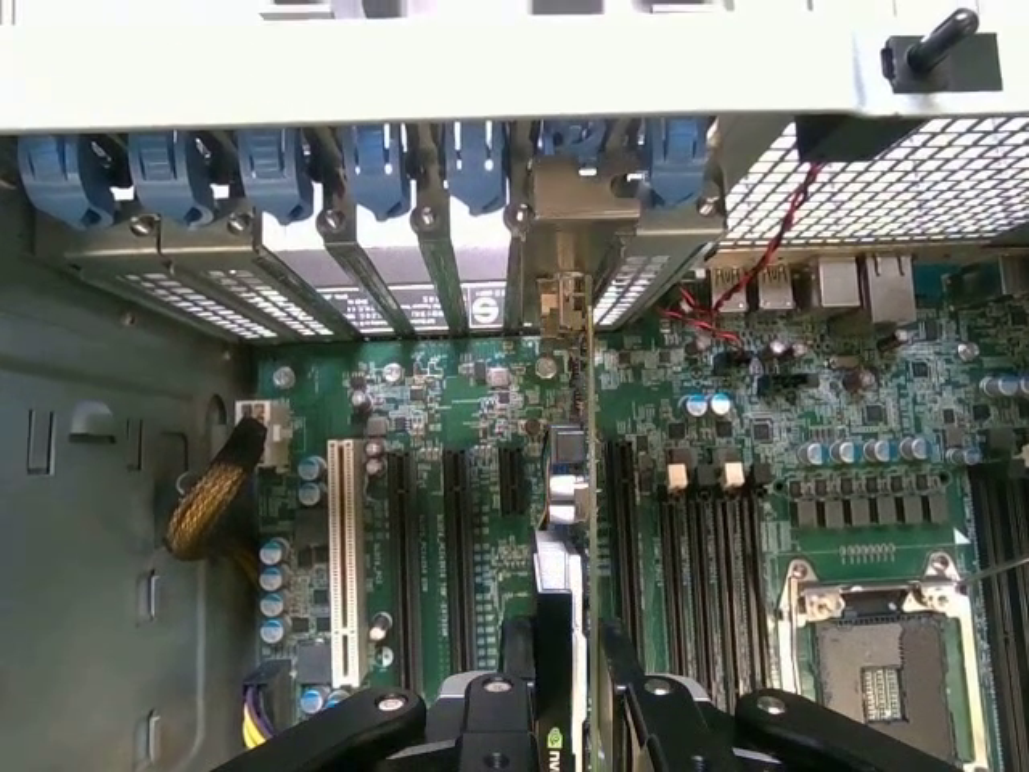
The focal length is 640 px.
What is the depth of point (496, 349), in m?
0.248
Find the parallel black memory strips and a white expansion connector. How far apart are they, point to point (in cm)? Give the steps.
Parallel black memory strips: at (714, 539), depth ≈ 23.9 cm
White expansion connector: at (341, 549), depth ≈ 22.8 cm
Offset across the image ≈ 13.8 cm
Depth offset = 23.9 - 22.8 = 1.1 cm
Total distance = √(offset across the image² + depth offset²) = √(13.8² + 1.1²) = 13.8 cm
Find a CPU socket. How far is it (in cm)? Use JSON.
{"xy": [878, 661], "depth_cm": 23.6}
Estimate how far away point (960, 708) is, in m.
0.237
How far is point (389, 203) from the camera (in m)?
0.127
